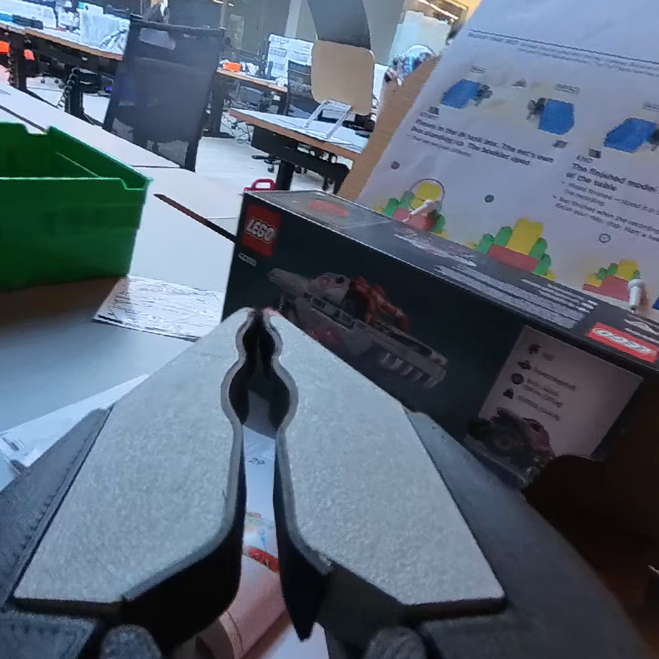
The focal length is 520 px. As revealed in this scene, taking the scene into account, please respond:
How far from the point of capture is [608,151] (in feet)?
1.373

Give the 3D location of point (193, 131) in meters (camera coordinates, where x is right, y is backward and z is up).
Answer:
(-0.434, -1.578, 0.600)

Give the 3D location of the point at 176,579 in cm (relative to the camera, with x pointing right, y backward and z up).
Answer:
(-2.0, -6.3, -3.2)

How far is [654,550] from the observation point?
322 millimetres

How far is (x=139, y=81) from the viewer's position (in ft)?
5.580

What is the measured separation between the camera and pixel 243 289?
378 millimetres

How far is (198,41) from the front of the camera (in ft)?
5.185

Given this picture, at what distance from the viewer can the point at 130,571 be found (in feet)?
0.205

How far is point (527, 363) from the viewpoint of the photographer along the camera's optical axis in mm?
279

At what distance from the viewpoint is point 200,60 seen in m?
1.574

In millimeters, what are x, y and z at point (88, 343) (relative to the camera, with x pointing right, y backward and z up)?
(-197, -393, -11)

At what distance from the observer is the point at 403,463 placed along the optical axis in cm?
8.6
